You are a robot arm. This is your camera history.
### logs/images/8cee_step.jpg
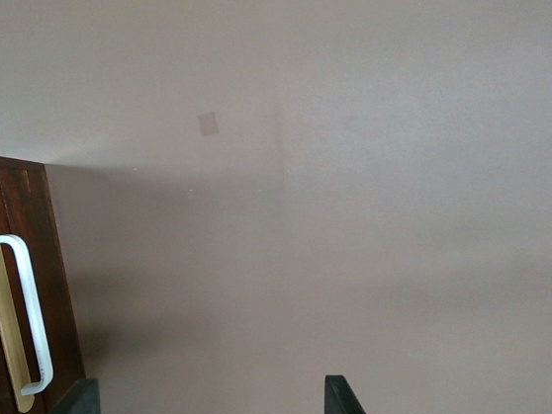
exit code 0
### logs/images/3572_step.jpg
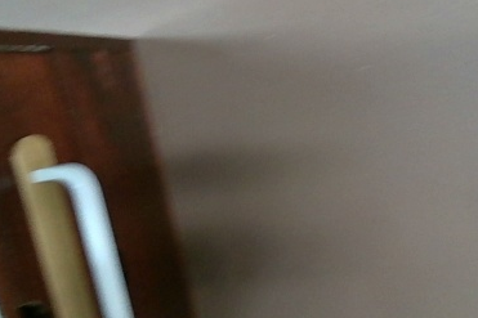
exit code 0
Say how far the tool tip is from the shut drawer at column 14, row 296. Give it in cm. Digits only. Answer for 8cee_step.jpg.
31.9
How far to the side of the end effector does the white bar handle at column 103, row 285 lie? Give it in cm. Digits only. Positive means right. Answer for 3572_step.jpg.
-9.8
